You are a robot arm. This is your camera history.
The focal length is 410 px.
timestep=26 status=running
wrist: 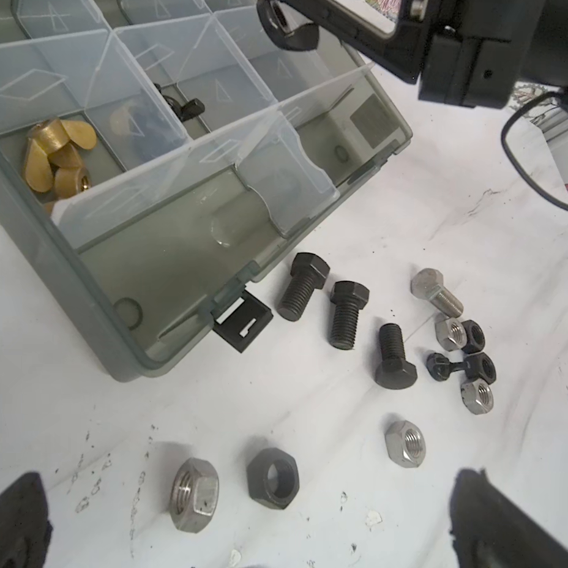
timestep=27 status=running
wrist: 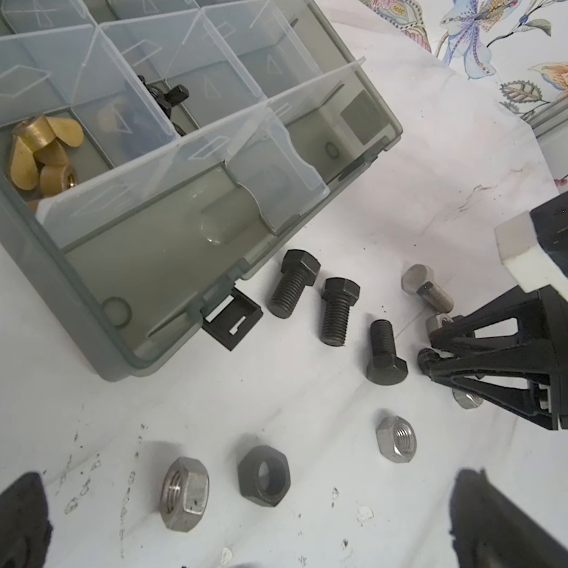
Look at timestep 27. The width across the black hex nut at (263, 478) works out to 2.7 cm.
